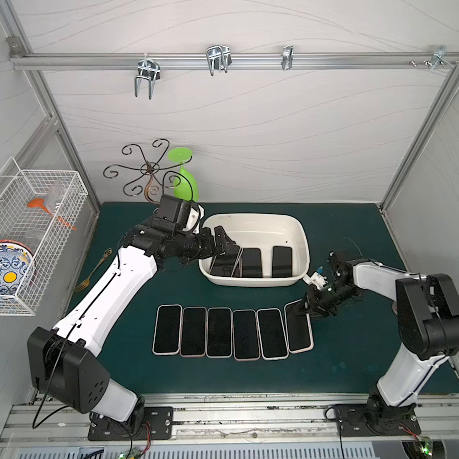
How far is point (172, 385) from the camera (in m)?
0.845
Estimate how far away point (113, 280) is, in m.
0.491
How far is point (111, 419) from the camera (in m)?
0.606
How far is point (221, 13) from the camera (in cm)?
76.9
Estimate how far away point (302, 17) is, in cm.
76.6
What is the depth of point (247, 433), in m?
0.741
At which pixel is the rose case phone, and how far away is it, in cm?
(194, 321), 92.0 cm
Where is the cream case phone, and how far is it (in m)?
(270, 326), 0.904 m
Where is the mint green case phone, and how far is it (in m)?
(218, 333), 0.890 m
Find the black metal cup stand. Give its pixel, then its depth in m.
(131, 189), 0.827 m
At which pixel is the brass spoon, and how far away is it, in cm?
(83, 284), 99.7 cm
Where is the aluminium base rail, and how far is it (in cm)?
(196, 418), 76.3 cm
